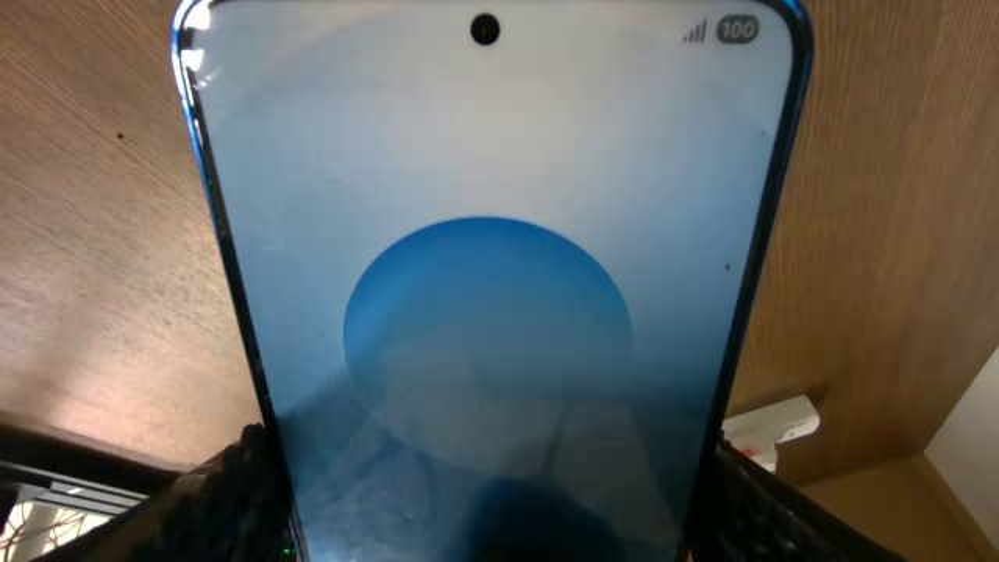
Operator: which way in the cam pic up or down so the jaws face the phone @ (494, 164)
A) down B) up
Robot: B
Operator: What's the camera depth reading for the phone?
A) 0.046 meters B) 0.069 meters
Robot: B
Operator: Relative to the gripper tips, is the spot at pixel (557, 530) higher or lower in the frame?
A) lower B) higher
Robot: A
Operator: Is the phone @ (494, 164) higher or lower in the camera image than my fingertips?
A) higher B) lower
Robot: A
